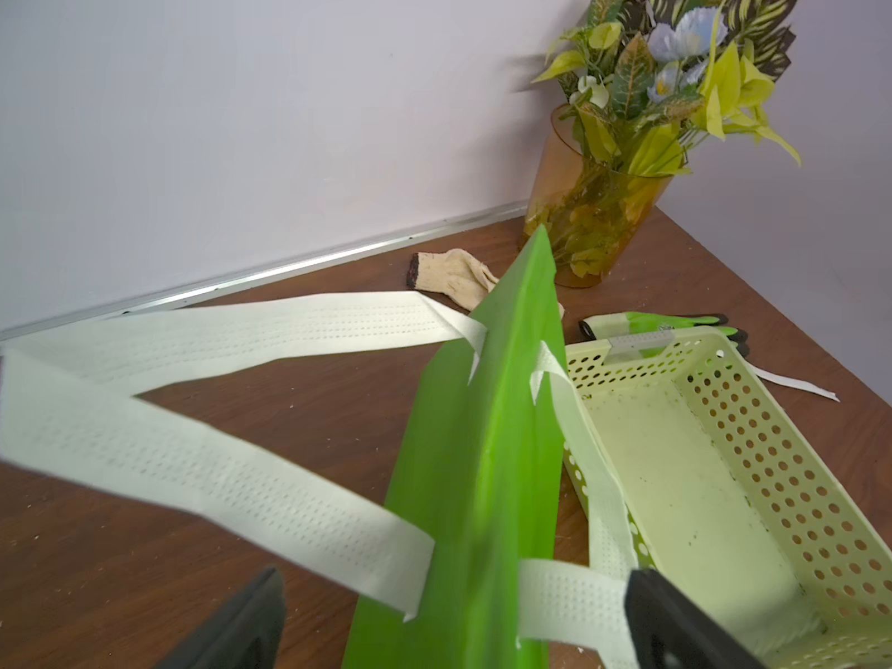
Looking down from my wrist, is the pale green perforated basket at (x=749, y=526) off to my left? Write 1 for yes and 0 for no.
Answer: 0
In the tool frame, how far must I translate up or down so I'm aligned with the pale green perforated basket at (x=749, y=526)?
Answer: 22.8 cm down
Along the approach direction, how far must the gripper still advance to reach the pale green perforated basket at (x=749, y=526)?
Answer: 21.0 cm
